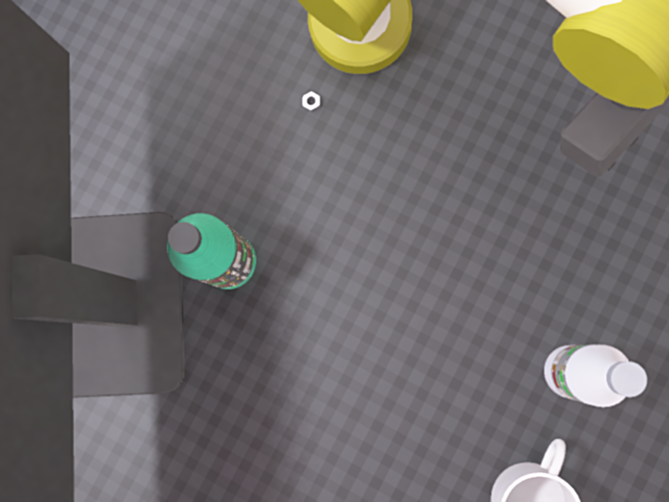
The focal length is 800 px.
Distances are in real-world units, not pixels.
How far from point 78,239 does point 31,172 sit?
234 millimetres

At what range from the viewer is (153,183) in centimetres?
99.3

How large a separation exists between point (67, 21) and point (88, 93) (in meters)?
0.101

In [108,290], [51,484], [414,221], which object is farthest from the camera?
[414,221]

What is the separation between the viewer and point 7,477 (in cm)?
67.6

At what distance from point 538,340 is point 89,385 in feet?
1.753

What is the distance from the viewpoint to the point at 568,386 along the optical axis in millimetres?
814

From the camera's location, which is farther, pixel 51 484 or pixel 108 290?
pixel 108 290

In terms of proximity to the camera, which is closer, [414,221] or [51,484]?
[51,484]

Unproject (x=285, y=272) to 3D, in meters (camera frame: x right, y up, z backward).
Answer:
(-0.060, -0.026, -0.968)

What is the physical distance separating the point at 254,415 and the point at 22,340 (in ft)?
1.046

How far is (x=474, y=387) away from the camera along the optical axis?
3.068 feet

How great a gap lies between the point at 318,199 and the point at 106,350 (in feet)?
1.029

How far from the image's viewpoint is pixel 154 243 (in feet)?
3.195

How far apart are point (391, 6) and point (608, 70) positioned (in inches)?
15.98

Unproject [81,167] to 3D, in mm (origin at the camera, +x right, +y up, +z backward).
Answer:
(-318, 104, -1003)

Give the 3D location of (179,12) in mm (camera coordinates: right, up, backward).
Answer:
(-197, 303, -1018)

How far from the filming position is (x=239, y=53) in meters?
1.005

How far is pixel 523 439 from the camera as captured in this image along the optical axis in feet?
3.032

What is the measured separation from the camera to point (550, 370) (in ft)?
2.950

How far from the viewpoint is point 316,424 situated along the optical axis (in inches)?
37.14

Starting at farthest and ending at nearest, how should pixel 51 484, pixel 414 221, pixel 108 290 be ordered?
1. pixel 414 221
2. pixel 108 290
3. pixel 51 484
